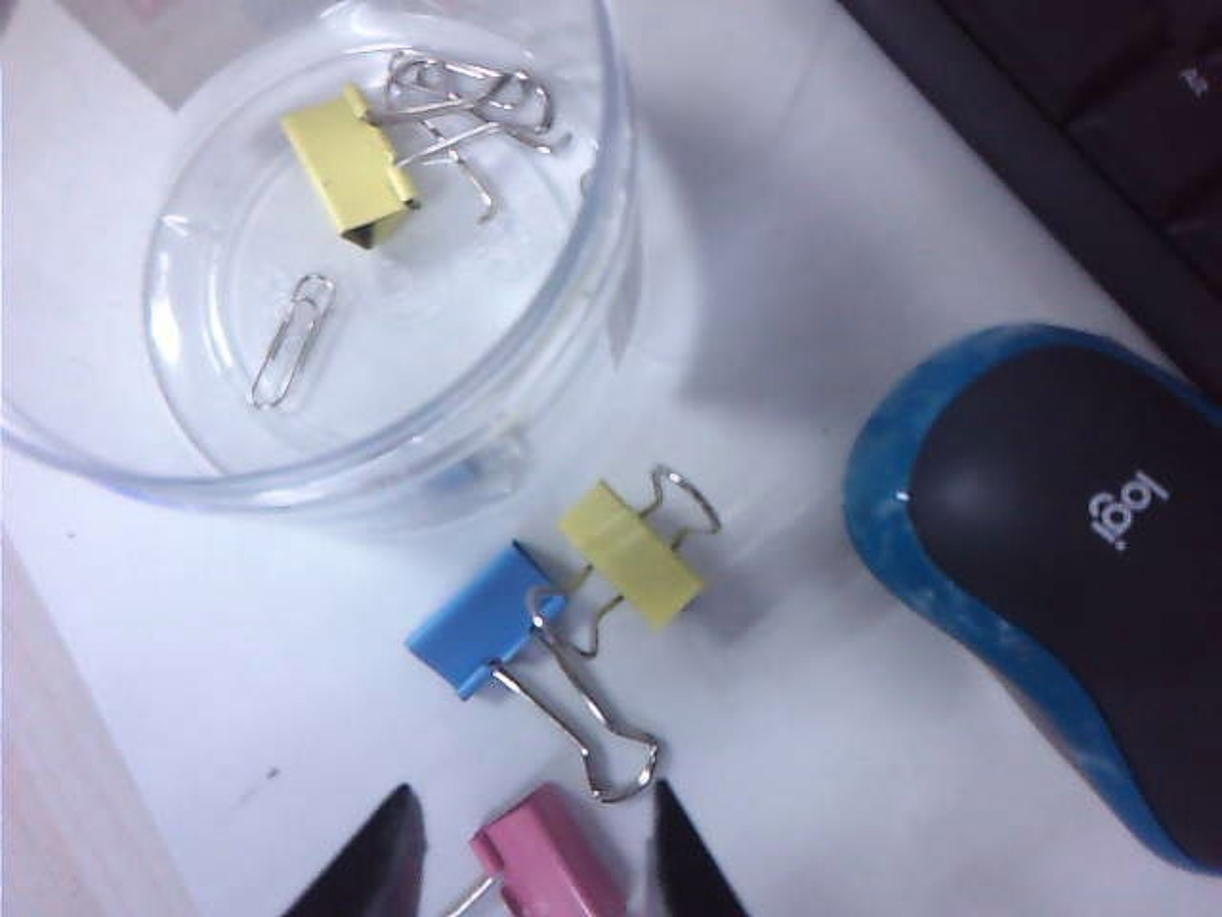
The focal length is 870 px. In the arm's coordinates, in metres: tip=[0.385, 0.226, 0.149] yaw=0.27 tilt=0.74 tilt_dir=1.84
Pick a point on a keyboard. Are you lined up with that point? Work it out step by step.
Keyboard: at (1089, 100)
Where the gripper would land if lowered vertically: (576, 727)
Gap right in the image ≈ 0.086 m
Gap up in the image ≈ 0.107 m
Image right, in the arm's axes = (cos(yaw), sin(yaw)) = (cos(0.27), sin(0.27)) = (0.964, 0.267)
Image up, in the arm's axes = (-sin(yaw), cos(yaw)) = (-0.267, 0.964)
Move = gap right × image right + gap up × image up = 0.086 × (0.964, 0.267) + 0.107 × (-0.267, 0.964) = (0.054, 0.126) m
New position = tip + move = (0.385, 0.226) + (0.054, 0.126) = (0.439, 0.352) m
Distance to move = √(0.054² + 0.126²) = 0.137 m
Lined up (within 0.02 m)? 0.137 ≥ 0.02, so no
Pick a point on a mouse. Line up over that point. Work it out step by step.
Mouse: at (1033, 478)
Where the gripper would land if lowered vertically: (576, 727)
Gap right in the image ≈ 0.067 m
Gap up in the image ≈ 0.040 m
Image right, in the arm's axes = (cos(yaw), sin(yaw)) = (cos(0.27), sin(0.27)) = (0.964, 0.267)
Image up, in the arm's axes = (-sin(yaw), cos(yaw)) = (-0.267, 0.964)
Move = gap right × image right + gap up × image up = 0.067 × (0.964, 0.267) + 0.040 × (-0.267, 0.964) = (0.054, 0.056) m
New position = tip + move = (0.385, 0.226) + (0.054, 0.056) = (0.439, 0.282) m
Distance to move = √(0.054² + 0.056²) = 0.078 m
Lined up to begin with (within 0.02 m)? 0.078 ≥ 0.02, so no
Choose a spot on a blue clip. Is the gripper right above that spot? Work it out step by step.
Blue clip: at (482, 629)
Where the gripper would land if lowered vertically: (576, 727)
Gap right in the image ≈ -0.017 m
Gap up in the image ≈ 0.017 m
Image right, in the arm's axes = (cos(yaw), sin(yaw)) = (cos(0.27), sin(0.27)) = (0.964, 0.267)
Image up, in the arm's axes = (-sin(yaw), cos(yaw)) = (-0.267, 0.964)
Move = gap right × image right + gap up × image up = -0.017 × (0.964, 0.267) + 0.017 × (-0.267, 0.964) = (-0.021, 0.012) m
New position = tip + move = (0.385, 0.226) + (-0.021, 0.012) = (0.364, 0.238) m
Distance to move = √((-0.021)² + 0.012²) = 0.024 m
Lined up (within 0.02 m)? 0.024 ≥ 0.02, so no
